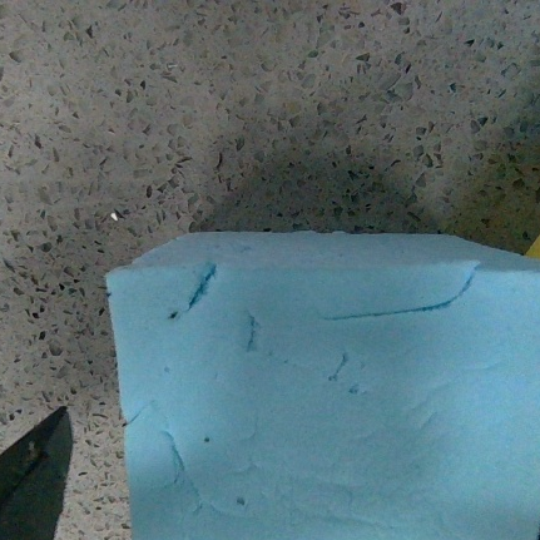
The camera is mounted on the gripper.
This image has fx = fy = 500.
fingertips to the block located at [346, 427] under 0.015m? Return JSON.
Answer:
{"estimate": false}
